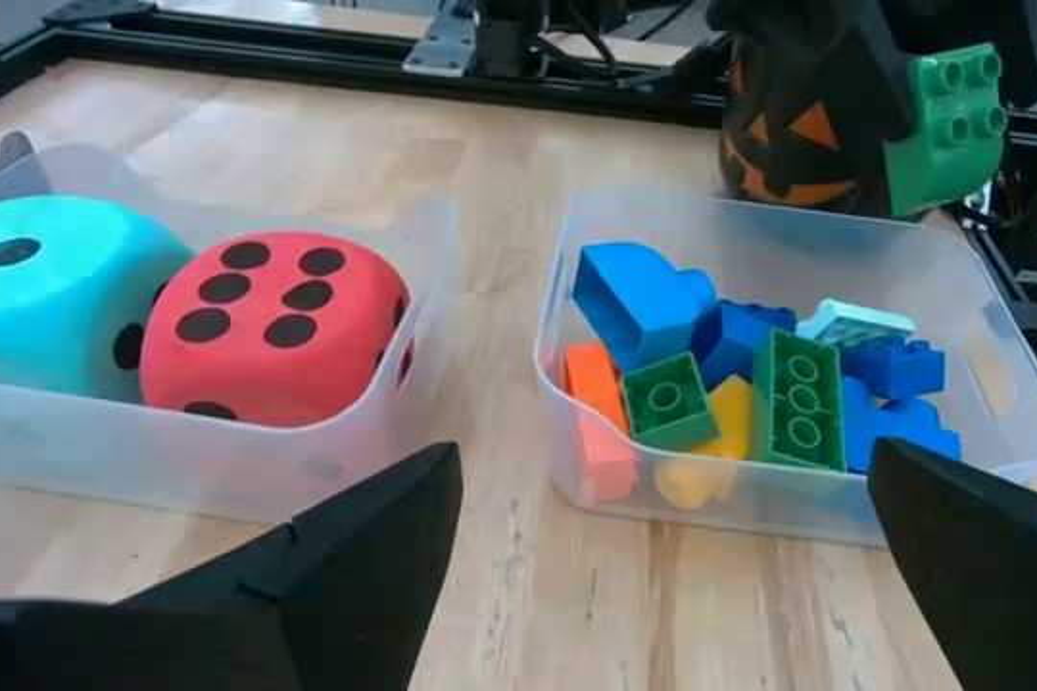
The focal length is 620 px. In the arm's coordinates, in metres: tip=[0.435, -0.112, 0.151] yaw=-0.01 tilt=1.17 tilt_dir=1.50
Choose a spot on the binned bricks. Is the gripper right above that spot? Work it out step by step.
Binned bricks: at (744, 390)
Where the gripper would land: below the picture
Error right in the picture ≈ 0.064 m
Error up in the picture ≈ 0.121 m
Picture right, in the arm's axes = (cos(yaw), sin(yaw)) = (cos(-0.01), sin(-0.01)) = (1.000, -0.010)
Picture up, in the arm's axes = (-sin(yaw), cos(yaw)) = (0.010, 1.000)
Move = error right * picture right + error up * picture up = 0.064 * (1.000, -0.010) + 0.121 * (0.010, 1.000) = (0.065, 0.120) m
New position = tip + move = (0.435, -0.112) + (0.065, 0.120) = (0.500, 0.008) m
Length of the move = sqrt(0.065^2 + 0.120^2) = 0.136 m
Lined up (within 0.02 m)? 0.136 >= 0.02, so no
